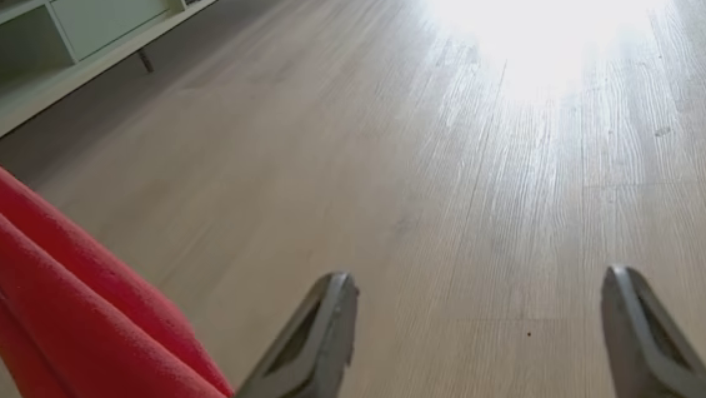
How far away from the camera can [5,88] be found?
1483 mm

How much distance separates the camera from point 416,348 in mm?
771

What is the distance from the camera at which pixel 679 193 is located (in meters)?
0.88

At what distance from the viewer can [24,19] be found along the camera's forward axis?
149.2 cm

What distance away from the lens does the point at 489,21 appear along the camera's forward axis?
1.73 m

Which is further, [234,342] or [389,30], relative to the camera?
[389,30]

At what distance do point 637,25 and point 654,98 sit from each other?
0.41 metres

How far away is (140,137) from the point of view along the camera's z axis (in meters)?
1.59

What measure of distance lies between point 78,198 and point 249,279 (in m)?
0.58

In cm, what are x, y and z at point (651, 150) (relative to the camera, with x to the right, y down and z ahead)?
(50.9, -8.2, 98.6)

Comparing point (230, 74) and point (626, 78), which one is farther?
point (230, 74)

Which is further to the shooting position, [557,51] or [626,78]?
[557,51]

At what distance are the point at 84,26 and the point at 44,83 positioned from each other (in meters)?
0.18

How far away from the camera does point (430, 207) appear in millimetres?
1020

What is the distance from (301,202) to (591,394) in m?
0.65

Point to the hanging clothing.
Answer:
(50, 289)

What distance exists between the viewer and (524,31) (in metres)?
1.60

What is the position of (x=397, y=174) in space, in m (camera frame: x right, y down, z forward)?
(0.084, -0.045, 1.141)
